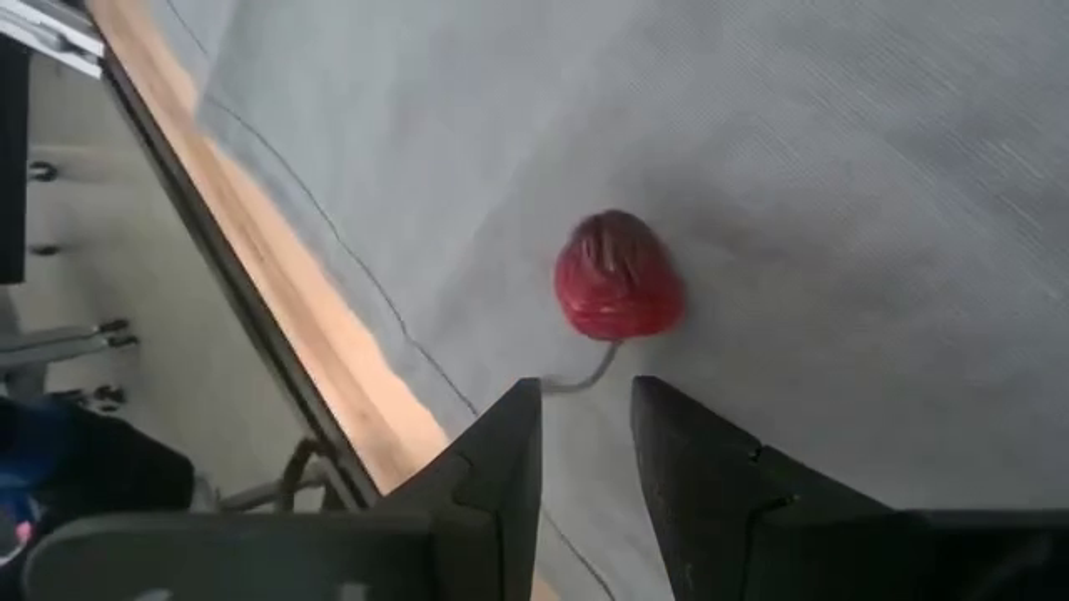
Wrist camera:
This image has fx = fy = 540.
will need to grip the cherry, how wide is it
Report lengths in inches.
=> roughly 0.9 inches
Need depth of the cherry from the camera. Report lengths in inches.
=> roughly 3.7 inches
